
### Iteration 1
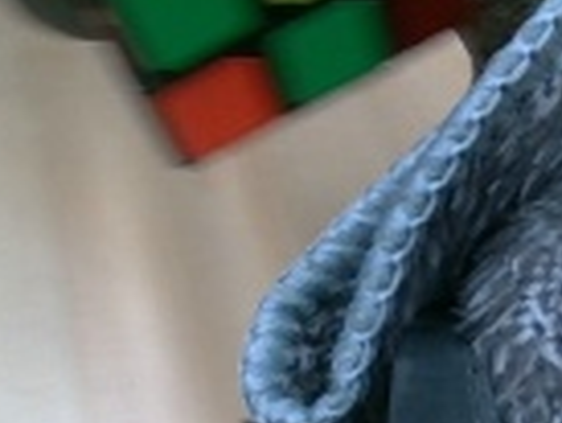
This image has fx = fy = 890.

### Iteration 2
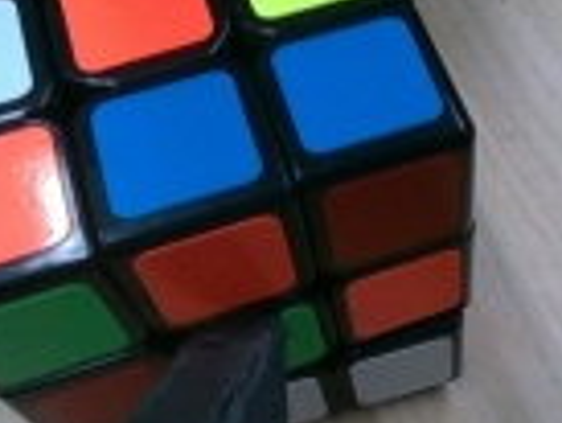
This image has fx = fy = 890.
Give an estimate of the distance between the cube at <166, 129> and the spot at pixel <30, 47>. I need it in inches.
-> 0.6 in
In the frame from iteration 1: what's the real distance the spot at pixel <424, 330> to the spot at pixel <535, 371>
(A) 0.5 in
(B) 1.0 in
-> A
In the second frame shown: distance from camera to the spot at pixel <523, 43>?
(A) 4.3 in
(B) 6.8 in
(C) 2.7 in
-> B
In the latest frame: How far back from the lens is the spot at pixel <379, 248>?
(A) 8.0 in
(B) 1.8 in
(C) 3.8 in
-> C
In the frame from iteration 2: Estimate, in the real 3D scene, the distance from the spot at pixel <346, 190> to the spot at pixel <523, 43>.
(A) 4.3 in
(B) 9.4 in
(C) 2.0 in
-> A
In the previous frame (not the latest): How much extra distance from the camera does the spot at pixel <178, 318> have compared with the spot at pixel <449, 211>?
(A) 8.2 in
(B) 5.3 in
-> B
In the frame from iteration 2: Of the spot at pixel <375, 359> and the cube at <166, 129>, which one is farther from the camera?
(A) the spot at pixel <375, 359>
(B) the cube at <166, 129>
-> A
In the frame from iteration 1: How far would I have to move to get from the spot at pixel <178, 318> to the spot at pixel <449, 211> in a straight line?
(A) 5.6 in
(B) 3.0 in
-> A
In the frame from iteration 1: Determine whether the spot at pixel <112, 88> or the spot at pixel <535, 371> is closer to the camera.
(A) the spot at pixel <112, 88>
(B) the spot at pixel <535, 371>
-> B
